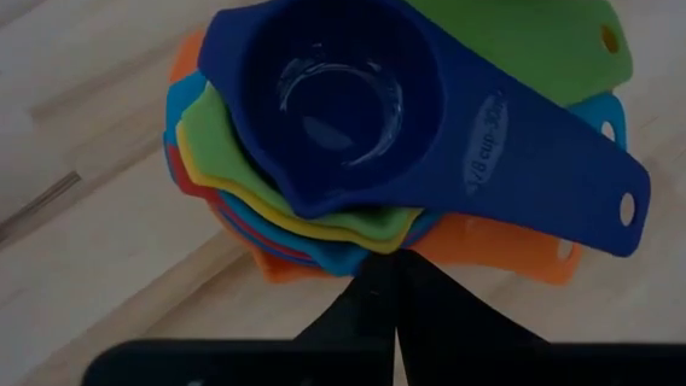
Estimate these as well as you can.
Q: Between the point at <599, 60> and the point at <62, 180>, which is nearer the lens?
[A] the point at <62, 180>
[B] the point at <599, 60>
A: B
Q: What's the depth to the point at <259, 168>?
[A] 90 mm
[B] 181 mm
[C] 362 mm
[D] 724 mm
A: A
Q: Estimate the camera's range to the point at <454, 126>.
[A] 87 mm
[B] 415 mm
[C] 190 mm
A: A
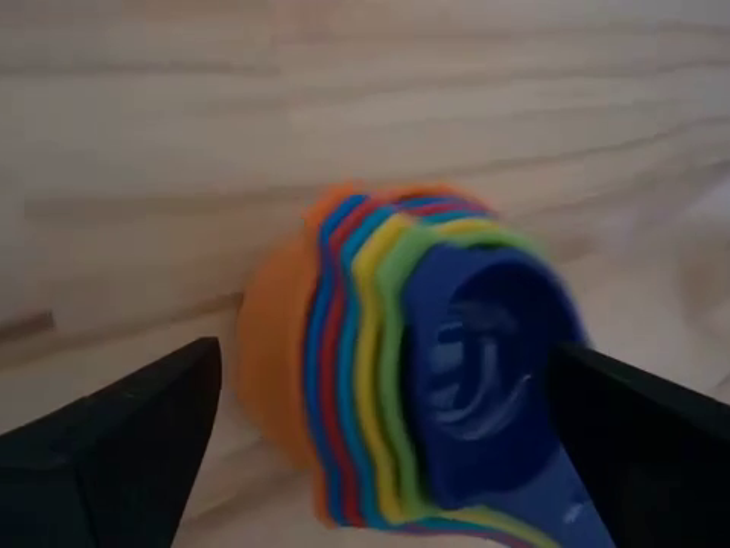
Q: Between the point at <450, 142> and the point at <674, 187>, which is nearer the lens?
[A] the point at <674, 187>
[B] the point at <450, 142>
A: B
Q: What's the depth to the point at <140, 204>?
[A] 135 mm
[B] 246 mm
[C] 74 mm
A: A
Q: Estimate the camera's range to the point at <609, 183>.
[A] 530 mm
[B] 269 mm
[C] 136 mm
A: B
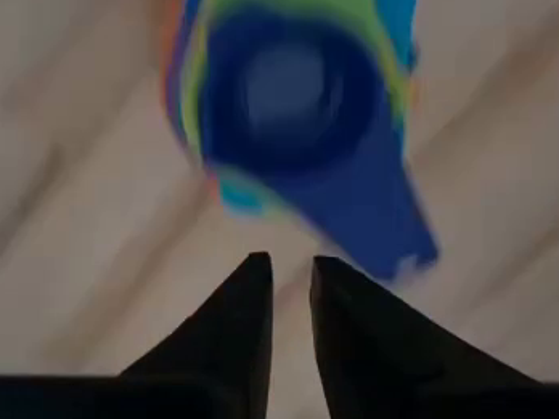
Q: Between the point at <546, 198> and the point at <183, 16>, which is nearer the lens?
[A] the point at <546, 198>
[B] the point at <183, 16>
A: B
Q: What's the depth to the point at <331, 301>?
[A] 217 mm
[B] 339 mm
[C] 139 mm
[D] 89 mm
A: D
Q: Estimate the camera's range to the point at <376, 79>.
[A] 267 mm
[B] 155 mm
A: B
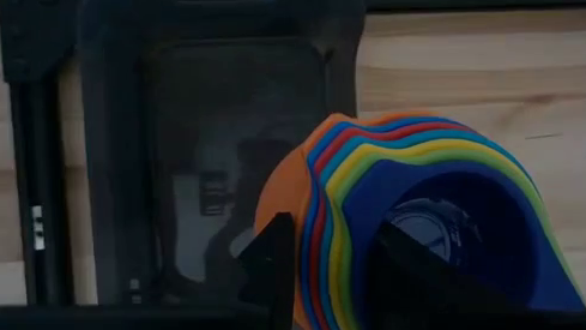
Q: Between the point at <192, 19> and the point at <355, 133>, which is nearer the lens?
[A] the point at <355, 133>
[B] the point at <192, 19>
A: A
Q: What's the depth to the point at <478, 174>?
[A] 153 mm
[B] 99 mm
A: B
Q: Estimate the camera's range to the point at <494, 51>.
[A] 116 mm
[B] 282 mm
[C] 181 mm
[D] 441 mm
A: B
